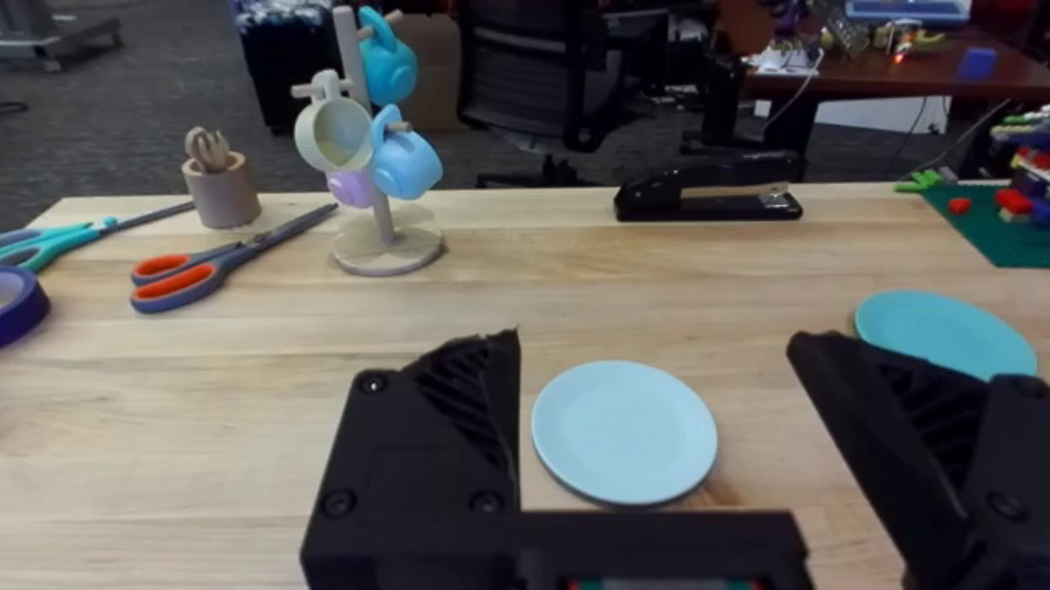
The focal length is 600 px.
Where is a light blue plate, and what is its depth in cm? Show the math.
Position in the image: (625, 435)
Endpoints: (532, 432), (716, 432)
Apparent size = 716 - 532 = 184 px
Real size ≈ 11.3 cm
Depth = focal length × real size / apparent size = 600 × 11.3 / 184 = 36.8 cm
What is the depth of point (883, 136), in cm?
302.2
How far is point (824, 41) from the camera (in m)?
1.405
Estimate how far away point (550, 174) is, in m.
2.344
